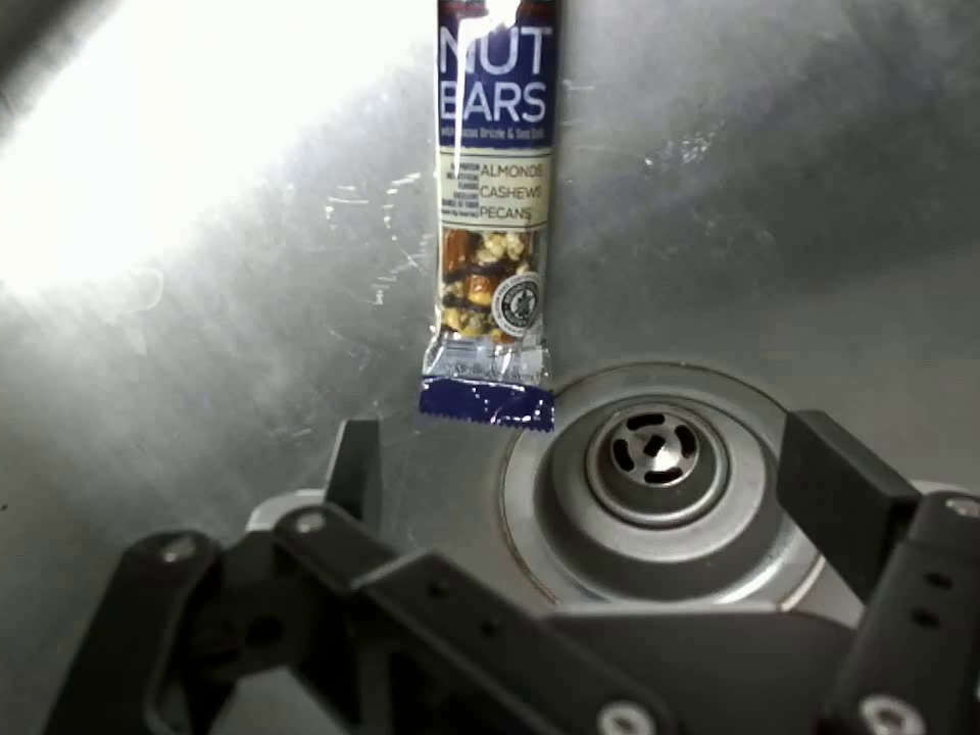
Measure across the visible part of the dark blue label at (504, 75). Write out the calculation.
Actual span ≈ 3.4 cm
Edge pixels: (438, 75), (555, 75)
Span in the image = 555 − 438 = 117 px
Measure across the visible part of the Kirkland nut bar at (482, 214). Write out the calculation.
Actual span ≈ 3.3 cm
Edge pixels: (440, 214), (548, 215)
Span in the image = √((548 − 440)² + (215 − 214)²) = 108 px
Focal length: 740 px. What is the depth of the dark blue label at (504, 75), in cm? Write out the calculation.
Depth = focal length × actual span ÷ span in the image = 740 × 3.4 ÷ 117 = 21.5 cm
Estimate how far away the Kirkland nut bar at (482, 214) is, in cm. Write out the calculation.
Depth = focal length × actual span ÷ span in the image = 740 × 3.3 ÷ 108 = 22.6 cm
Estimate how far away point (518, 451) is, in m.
0.270
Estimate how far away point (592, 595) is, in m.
0.285
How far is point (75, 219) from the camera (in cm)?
26.8
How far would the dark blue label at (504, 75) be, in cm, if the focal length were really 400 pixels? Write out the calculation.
Depth = focal length × actual span ÷ span in the image = 400 × 3.4 ÷ 117 = 11.6 cm
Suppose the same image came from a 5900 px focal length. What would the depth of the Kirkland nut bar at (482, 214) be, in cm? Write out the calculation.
Depth = focal length × actual span ÷ span in the image = 5900 × 3.3 ÷ 108 = 180.3 cm
